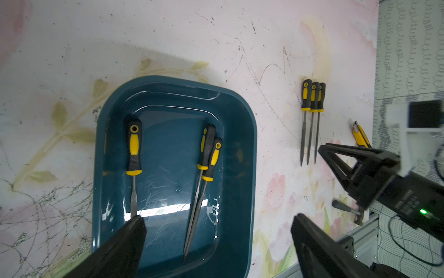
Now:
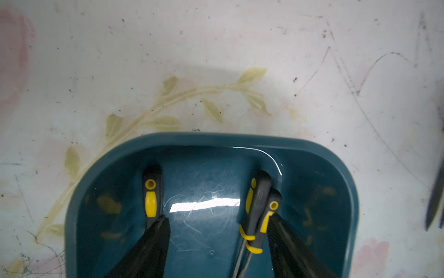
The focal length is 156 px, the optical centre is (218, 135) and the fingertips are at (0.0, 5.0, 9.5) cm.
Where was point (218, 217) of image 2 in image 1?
[182, 160]
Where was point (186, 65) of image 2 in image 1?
[157, 52]
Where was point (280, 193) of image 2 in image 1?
[222, 139]
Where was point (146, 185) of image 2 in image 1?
[131, 129]
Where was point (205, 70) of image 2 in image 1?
[170, 57]
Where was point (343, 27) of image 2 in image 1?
[248, 46]
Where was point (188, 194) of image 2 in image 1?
[160, 143]
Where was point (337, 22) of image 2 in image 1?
[245, 43]
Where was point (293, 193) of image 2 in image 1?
[229, 138]
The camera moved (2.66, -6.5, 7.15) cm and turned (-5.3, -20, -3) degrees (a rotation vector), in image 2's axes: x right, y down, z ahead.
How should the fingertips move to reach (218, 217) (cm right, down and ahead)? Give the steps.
In image 1: (182, 160)
Lens distortion: small
With the camera's turn undone = (182, 160) rotated by (5.3, 20, 3) degrees = (236, 144)
Shift in y = 144 - 217 = -73 px
Pixels from centre = 144 - 135 = 9 px
Depth = (focal length × move down - pixels from centre × move ahead) / shift = (156 × (-6.5) - 9 × 7.15) / (-73) = (-1014 - 64.35) / (-73) = -1078.35 / (-73) = 14.8 cm
Right of the camera ≈ 0.0 cm
Down from the camera ≈ 7.3 cm
From the fingertips = (right, down, depth) - fingertips = (0.0, 7.3, 14.8) - (0.0, 5.0, 9.5) = (0.0, 2.3, 5.3) cm
Between the fingers? no
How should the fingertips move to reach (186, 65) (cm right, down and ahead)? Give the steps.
In image 1: (157, 52)
Lens distortion: small
With the camera's turn undone = (157, 52) rotated by (5.3, 20, 3) degrees = (217, 37)
Shift in x = 217 - 186 = 31 px
Pixels from centre = 217 - 218 = -1 px
Depth = (focal length × move right - pixels from centre × move ahead) / shift = (156 × 2.66 - (-1) × 7.15) / 31 = (414.96 - (-7.15)) / 31 = 422.11 / 31 = 13.6 cm
Right of the camera ≈ -2.8 cm
Down from the camera ≈ -5.7 cm
From the fingertips = (right, down, depth) - fingertips = (-2.8, -5.7, 13.6) - (0.0, 5.0, 9.5) = (-2.8, -10.7, 4.1) cm
Between the fingers? no
